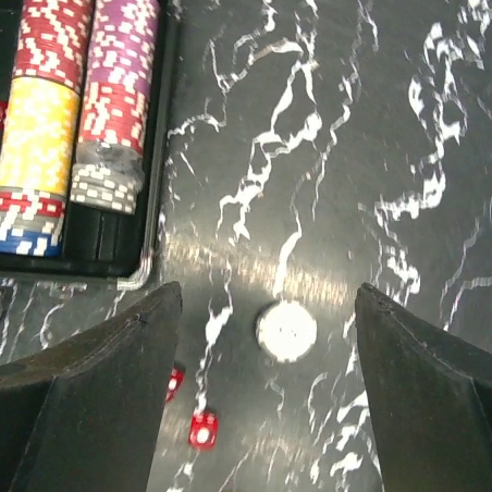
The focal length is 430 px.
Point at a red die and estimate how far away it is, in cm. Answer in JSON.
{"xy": [206, 423], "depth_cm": 28.1}
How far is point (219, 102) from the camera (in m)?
0.316
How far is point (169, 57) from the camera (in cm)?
28.1
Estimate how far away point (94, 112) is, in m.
0.257
